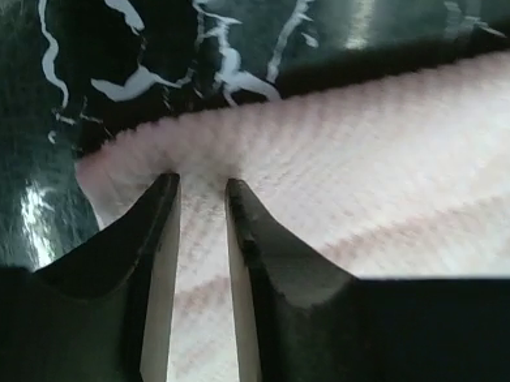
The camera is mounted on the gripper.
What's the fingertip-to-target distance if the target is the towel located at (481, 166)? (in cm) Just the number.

9.7

